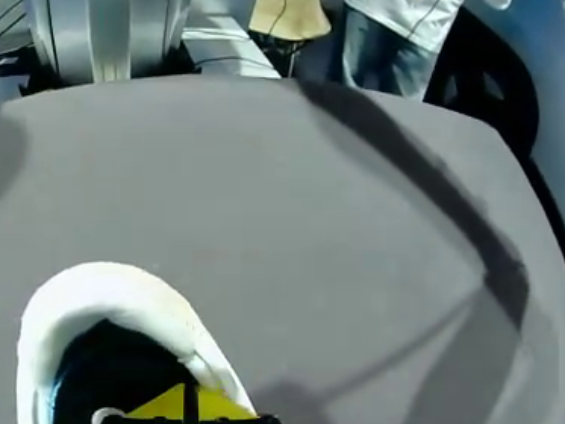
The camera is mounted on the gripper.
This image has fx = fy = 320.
Question: Looking at this photo, would you say pixel (223, 199) is nearer to the camera than pixel (11, 297)? (yes/no)
Answer: no

